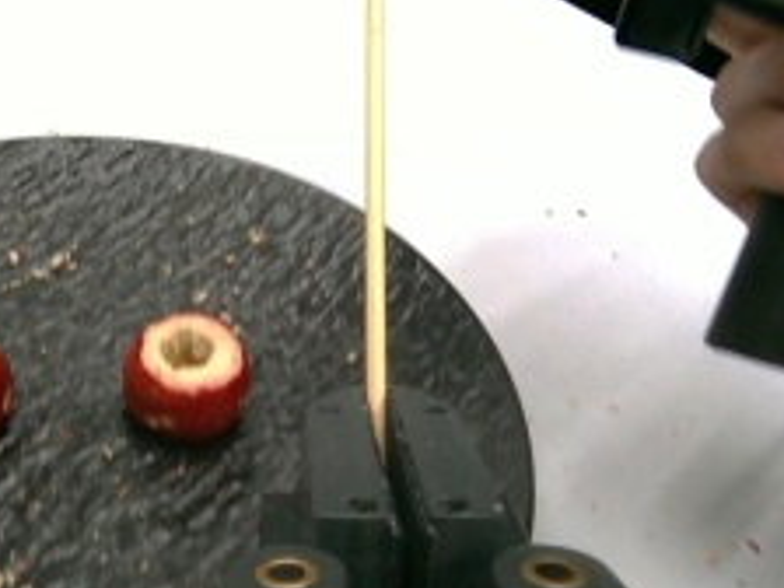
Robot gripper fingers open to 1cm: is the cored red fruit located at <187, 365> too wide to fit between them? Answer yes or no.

yes

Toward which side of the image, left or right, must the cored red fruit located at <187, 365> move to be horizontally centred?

right

